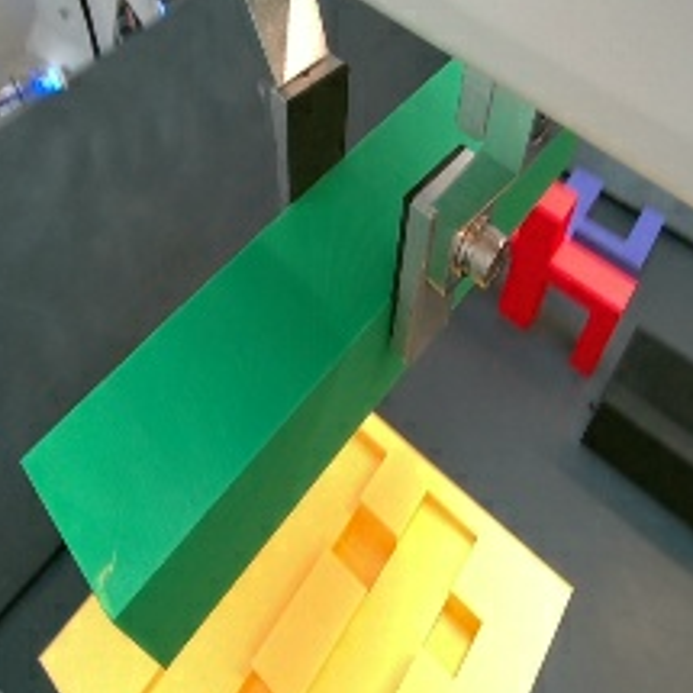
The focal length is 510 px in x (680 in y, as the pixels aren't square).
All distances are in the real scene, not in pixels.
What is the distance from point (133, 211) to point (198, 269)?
6.2 cm

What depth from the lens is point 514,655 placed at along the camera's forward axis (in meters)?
0.29

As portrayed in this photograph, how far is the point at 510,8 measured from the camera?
0.06 metres

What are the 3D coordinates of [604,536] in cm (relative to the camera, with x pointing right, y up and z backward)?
(19.4, -10.8, -38.0)

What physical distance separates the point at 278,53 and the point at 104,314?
1.005ft

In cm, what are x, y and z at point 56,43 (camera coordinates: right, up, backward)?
(-30.2, 23.7, -52.0)

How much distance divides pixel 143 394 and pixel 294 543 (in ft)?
0.74

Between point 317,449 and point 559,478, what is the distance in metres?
0.32

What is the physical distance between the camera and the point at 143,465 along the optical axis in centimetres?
11.5

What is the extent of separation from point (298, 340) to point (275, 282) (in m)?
0.02

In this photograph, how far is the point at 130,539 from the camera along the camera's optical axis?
0.11 m

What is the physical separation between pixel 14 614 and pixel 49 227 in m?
0.21

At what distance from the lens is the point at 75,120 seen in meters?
0.38

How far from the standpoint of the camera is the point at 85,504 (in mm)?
110

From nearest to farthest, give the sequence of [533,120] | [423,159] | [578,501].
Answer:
[533,120], [423,159], [578,501]

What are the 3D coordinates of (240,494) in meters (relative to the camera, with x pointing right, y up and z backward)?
(-0.026, -0.027, -0.120)

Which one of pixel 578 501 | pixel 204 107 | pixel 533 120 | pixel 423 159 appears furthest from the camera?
pixel 204 107

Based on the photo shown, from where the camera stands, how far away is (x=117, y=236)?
39.7 centimetres

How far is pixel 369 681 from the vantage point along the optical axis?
291mm

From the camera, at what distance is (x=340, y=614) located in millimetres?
301

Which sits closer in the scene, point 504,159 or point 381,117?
point 504,159

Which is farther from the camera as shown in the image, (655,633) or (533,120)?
(655,633)

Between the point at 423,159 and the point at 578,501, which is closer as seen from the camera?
the point at 423,159
